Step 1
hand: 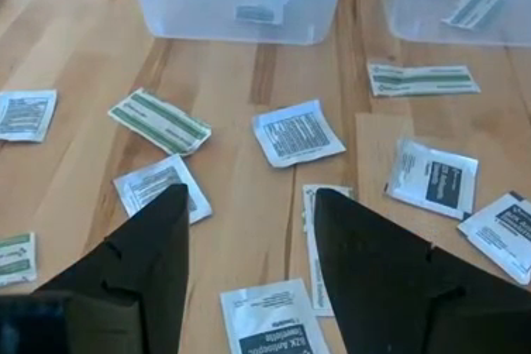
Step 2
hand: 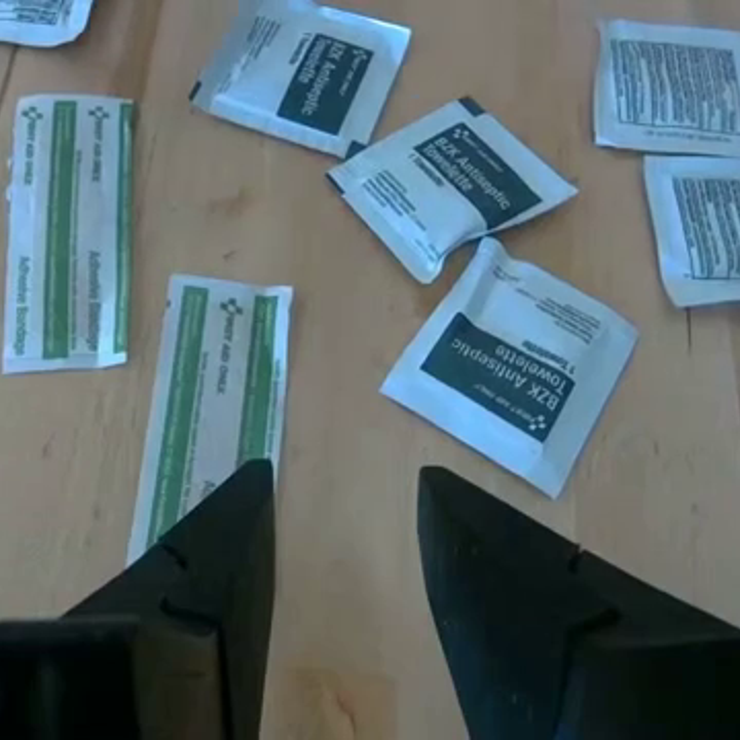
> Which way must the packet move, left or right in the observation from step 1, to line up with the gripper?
Left.
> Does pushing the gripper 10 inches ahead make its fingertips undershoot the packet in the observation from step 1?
Nope.
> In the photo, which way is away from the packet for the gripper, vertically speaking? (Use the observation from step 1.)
Up.
